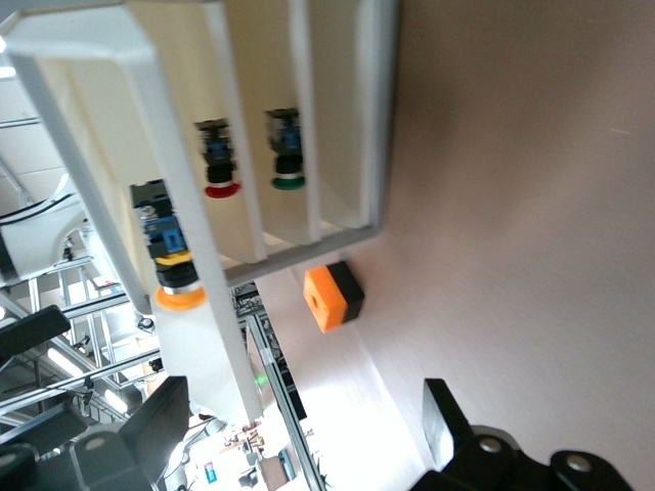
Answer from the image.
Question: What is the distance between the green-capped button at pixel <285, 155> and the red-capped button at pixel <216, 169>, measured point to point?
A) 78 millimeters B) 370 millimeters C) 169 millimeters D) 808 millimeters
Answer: A) 78 millimeters

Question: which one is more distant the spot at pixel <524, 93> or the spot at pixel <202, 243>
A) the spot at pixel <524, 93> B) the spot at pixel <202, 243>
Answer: A) the spot at pixel <524, 93>

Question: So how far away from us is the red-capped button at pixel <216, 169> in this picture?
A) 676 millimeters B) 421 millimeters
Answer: B) 421 millimeters

